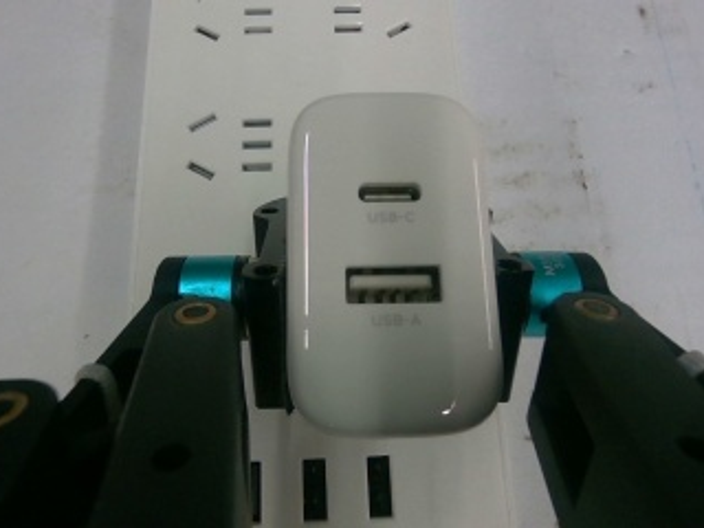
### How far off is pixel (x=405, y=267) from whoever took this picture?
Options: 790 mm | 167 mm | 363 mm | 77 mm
77 mm

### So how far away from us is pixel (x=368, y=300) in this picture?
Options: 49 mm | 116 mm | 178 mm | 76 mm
76 mm

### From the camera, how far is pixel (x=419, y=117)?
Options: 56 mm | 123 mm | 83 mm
83 mm

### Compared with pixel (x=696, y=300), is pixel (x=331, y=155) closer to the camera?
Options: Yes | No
Yes

